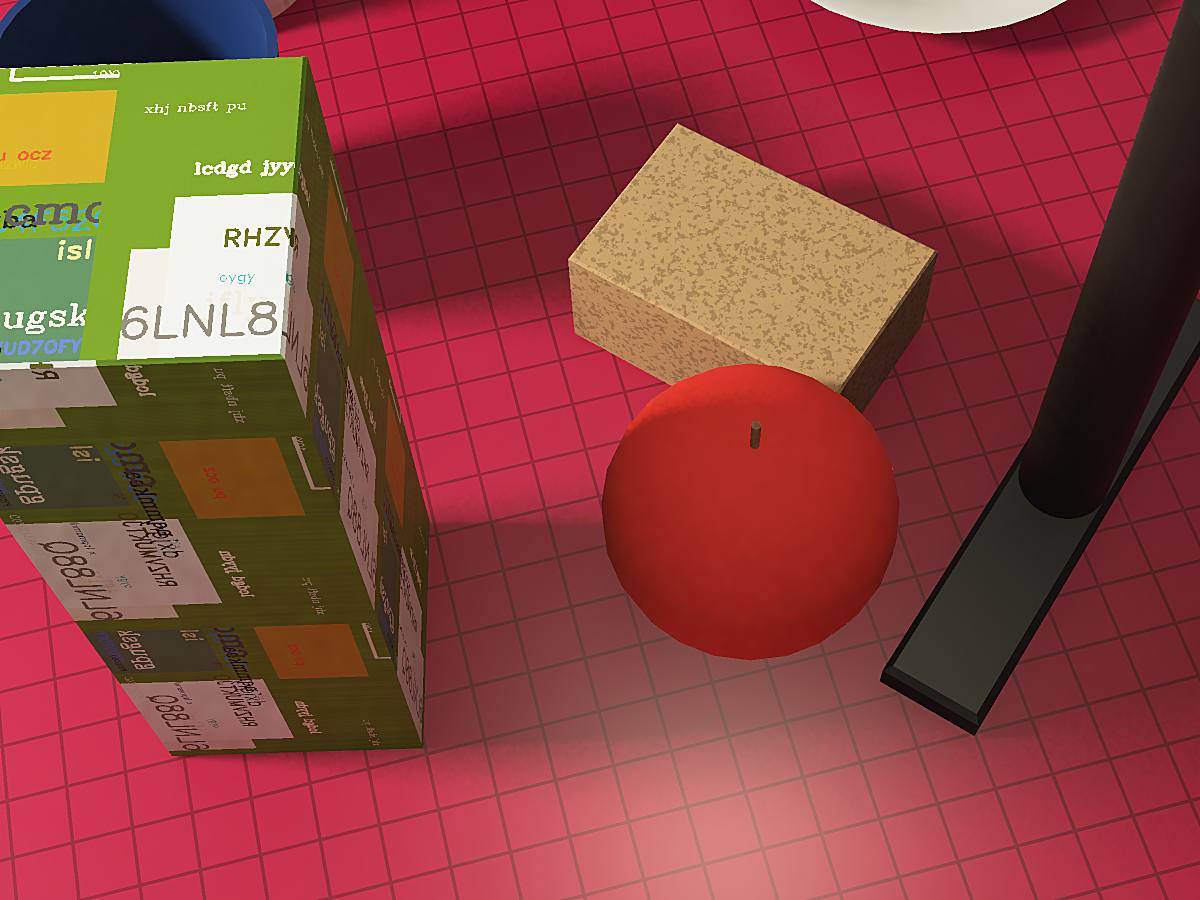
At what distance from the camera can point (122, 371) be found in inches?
12.94

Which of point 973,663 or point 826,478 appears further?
point 973,663

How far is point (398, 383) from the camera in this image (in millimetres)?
566

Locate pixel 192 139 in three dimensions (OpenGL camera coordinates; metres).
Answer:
(-0.079, 0.060, -0.351)

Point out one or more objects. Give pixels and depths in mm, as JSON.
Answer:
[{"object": "box", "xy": [746, 274], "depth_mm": 531}]

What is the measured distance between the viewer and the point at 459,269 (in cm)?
58.6

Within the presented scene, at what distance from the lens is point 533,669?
51.8cm

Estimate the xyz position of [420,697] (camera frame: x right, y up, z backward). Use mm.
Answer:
(-50, -69, -505)

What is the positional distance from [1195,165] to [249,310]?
7.82 inches

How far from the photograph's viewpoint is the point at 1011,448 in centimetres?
54.7

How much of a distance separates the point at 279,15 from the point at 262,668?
0.930 ft

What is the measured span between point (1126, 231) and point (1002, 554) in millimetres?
133

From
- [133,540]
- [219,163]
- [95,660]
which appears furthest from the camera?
[95,660]

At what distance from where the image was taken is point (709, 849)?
0.491 metres

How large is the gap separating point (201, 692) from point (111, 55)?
8.19 inches

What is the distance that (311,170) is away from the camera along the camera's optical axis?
360 mm

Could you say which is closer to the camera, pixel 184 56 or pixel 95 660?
pixel 95 660

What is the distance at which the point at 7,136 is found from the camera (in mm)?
353
